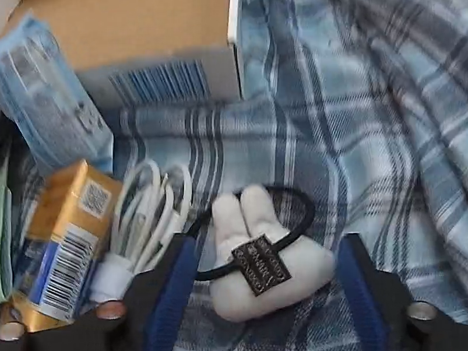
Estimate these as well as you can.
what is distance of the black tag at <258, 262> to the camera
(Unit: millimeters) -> ~117 mm
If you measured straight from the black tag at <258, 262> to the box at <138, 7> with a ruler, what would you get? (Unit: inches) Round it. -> ~9 in
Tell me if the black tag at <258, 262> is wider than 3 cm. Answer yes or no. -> no
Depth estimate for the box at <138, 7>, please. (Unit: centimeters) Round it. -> ~25 cm
